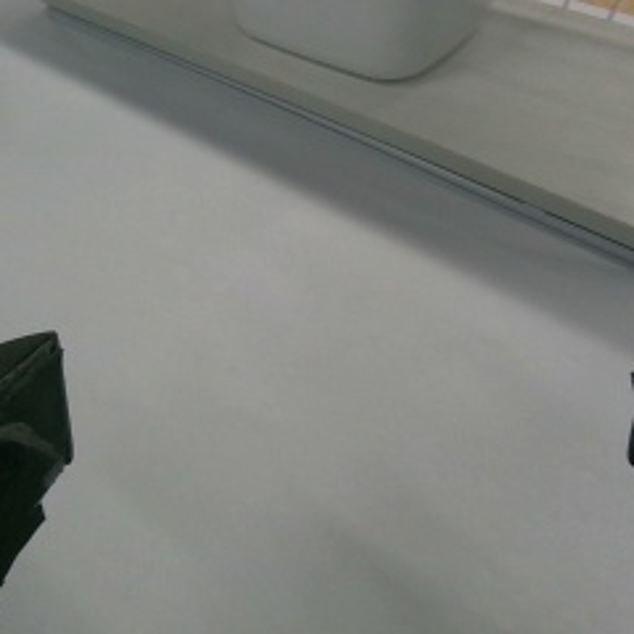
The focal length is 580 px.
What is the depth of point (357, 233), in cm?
23.7
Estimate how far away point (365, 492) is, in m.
0.170
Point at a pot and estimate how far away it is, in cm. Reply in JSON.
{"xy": [360, 30], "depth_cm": 25.6}
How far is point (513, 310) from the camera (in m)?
0.209
